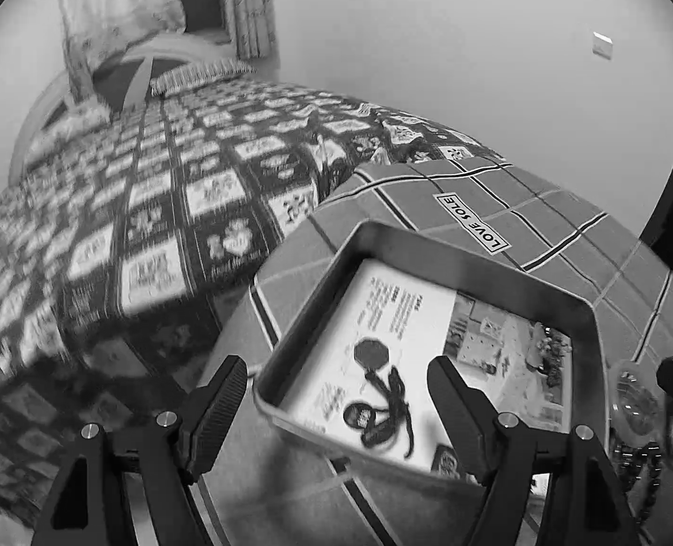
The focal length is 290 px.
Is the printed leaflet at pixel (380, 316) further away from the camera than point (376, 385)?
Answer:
yes
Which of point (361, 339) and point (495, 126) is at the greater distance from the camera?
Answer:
point (495, 126)
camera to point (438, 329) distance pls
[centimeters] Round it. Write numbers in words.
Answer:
twenty centimetres
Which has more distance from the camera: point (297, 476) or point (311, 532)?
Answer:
point (297, 476)
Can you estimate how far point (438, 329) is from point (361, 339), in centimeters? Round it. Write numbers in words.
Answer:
six centimetres
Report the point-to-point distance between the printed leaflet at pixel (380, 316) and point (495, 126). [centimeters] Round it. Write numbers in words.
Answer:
one hundred forty-one centimetres
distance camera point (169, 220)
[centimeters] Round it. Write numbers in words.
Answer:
thirty-one centimetres
